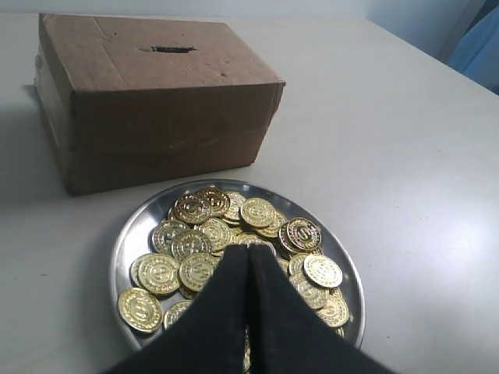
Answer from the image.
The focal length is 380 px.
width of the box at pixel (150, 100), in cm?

about 22.1 centimeters

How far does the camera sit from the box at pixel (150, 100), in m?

about 0.301 meters

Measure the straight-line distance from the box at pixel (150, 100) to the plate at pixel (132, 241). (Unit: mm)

about 111 millimeters

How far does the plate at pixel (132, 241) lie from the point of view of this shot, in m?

about 0.298 meters

